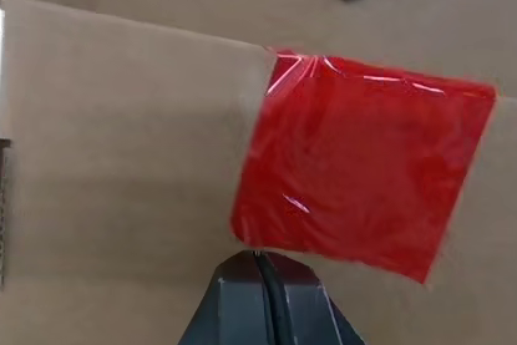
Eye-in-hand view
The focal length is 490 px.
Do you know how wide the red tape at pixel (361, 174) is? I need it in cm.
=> It's about 4.1 centimetres across.
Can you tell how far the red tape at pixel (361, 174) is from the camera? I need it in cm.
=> Looks like 9.4 centimetres.
